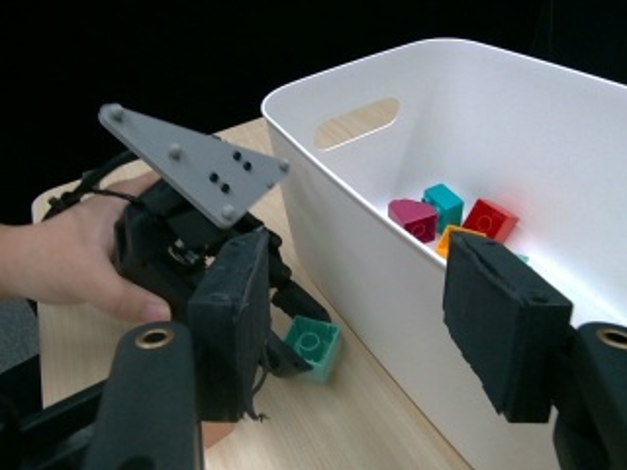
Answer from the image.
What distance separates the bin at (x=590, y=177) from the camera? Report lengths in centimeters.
about 28.1 cm
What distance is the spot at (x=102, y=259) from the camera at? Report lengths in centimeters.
about 23.6 cm
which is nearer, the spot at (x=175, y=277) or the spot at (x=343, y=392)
the spot at (x=175, y=277)
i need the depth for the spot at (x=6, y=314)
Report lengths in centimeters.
about 116.9 cm
